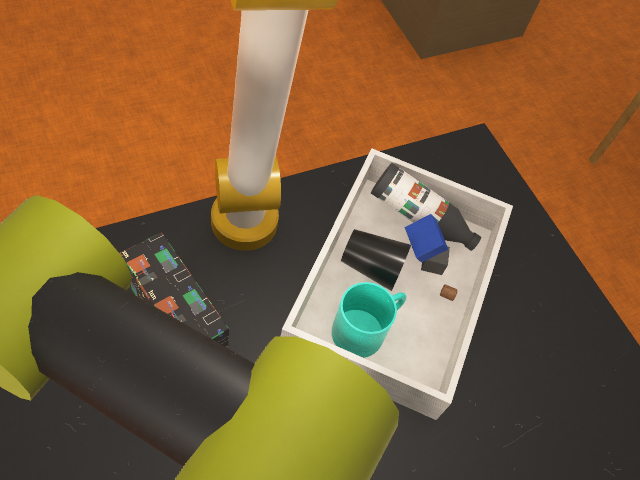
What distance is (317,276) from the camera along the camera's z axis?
3.503ft

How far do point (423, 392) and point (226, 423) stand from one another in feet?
1.911

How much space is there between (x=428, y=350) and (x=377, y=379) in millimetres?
126

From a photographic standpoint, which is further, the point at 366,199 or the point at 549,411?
the point at 366,199

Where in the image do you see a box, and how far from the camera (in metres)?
[426,238], 1.090 metres

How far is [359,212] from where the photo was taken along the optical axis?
1196mm

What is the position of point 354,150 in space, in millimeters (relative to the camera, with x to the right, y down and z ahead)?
(110, -286, 2180)

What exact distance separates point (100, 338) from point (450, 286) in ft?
2.469

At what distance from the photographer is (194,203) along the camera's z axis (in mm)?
1163

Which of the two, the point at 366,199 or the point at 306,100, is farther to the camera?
the point at 306,100

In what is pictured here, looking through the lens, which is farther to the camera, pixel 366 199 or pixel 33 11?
pixel 33 11

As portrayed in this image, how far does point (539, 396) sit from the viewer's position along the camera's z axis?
1.060 meters

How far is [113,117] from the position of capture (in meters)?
2.120

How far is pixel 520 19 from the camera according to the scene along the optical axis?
2.491 m

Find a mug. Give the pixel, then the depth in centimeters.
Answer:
[365,315], 108.6 centimeters

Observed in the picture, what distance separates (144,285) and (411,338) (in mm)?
449

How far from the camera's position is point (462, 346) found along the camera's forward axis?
3.293 feet

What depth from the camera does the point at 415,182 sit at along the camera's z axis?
3.754ft

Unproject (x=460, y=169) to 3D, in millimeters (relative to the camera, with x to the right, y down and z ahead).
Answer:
(265, -133, 1283)
